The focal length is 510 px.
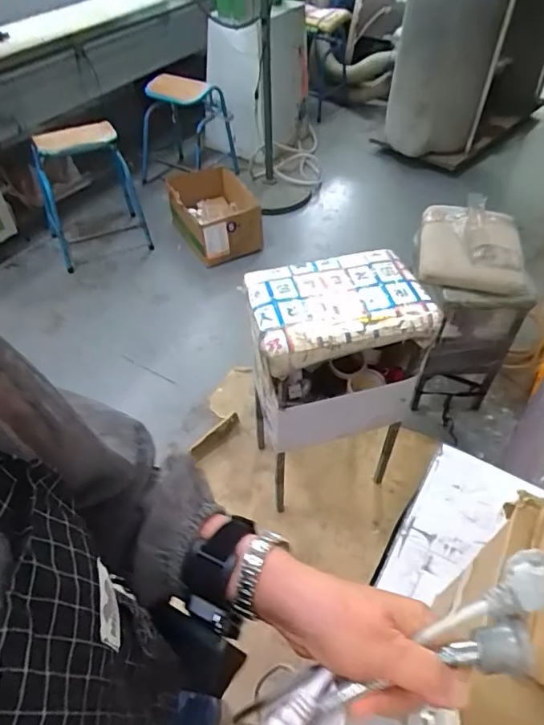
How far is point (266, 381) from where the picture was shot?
41.95 inches

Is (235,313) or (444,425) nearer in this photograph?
(444,425)

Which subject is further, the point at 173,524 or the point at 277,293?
the point at 277,293

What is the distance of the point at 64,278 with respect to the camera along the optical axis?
2.35m

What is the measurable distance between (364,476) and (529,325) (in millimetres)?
826

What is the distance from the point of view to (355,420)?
46.96 inches

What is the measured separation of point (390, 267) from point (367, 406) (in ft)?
1.04

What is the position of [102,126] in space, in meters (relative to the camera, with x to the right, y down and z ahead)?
(-0.700, -0.975, 2.083)

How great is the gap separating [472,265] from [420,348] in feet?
1.26

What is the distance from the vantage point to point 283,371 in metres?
0.97

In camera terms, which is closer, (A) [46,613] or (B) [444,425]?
(A) [46,613]

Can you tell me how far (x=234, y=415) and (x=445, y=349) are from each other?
2.306ft

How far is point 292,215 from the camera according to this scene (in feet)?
8.61

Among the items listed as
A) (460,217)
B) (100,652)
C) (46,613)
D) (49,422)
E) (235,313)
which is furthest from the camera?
(235,313)

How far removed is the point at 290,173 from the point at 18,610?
9.252 feet

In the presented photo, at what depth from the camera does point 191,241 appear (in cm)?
235.9

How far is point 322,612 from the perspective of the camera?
30.0cm

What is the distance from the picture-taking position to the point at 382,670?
282mm

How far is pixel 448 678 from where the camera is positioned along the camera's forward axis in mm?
283

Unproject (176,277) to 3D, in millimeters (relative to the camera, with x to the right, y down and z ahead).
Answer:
(-440, -388, 2316)

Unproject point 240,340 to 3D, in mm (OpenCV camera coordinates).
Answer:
(-129, -90, 2053)

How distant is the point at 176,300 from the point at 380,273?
1.32m

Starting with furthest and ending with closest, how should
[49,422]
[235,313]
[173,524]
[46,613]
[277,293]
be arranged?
1. [235,313]
2. [277,293]
3. [173,524]
4. [49,422]
5. [46,613]
